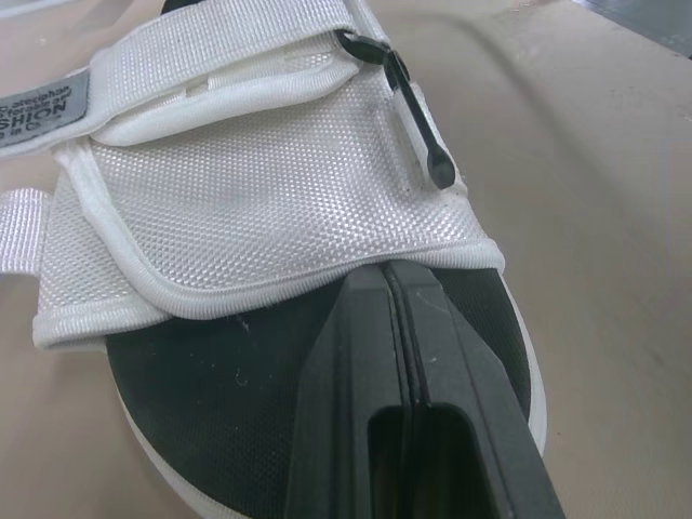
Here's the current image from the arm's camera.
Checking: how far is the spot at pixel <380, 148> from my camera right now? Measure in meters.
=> Roughly 0.110 m
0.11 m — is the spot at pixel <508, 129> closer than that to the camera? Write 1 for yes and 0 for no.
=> 0
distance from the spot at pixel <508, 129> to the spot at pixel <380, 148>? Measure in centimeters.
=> Roughly 6.9 cm
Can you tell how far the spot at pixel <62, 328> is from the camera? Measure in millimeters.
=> Roughly 102 mm
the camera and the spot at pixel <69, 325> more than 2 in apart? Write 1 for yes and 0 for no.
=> 1
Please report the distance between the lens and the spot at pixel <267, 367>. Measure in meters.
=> Roughly 0.092 m
